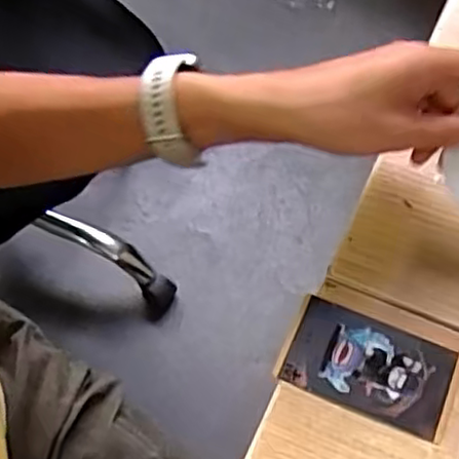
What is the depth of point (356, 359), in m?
0.410
